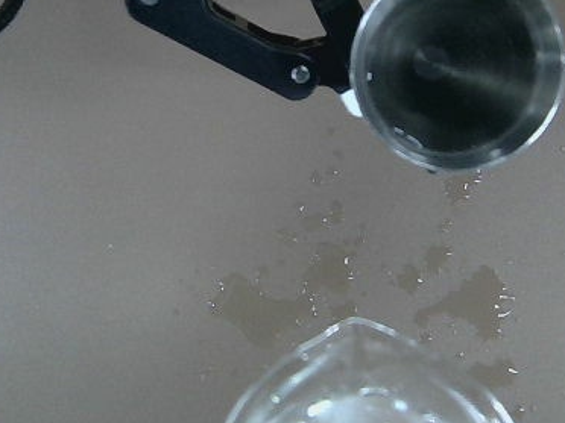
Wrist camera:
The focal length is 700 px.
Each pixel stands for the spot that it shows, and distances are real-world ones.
The spot at pixel (497,267) and the spot at pixel (542,153) sit about 7.2 cm from each other.
The spot at pixel (225,346) and the spot at pixel (123,158) sit about 13.0 cm from each other.
The spot at pixel (149,360) and the spot at pixel (59,411) sit about 6.7 cm from each other.
Measured from the camera, the spot at pixel (324,266) is 42.6 cm away.
From the viewpoint of this photo, the spot at pixel (225,346) is 43.9 cm away.
The depth at the spot at pixel (59,411) is 45.4 cm.
